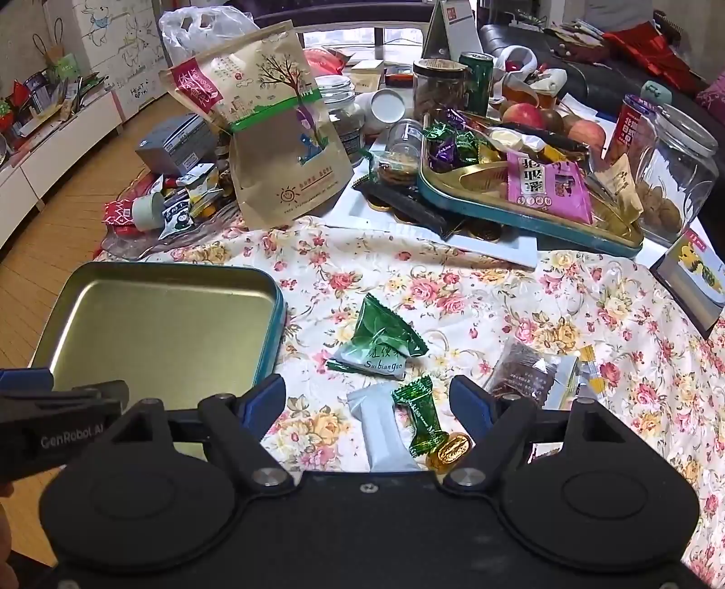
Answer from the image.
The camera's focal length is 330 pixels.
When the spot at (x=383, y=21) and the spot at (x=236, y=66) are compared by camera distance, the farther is the spot at (x=383, y=21).
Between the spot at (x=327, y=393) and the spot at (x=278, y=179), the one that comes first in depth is the spot at (x=327, y=393).
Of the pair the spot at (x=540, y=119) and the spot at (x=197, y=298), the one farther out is the spot at (x=540, y=119).
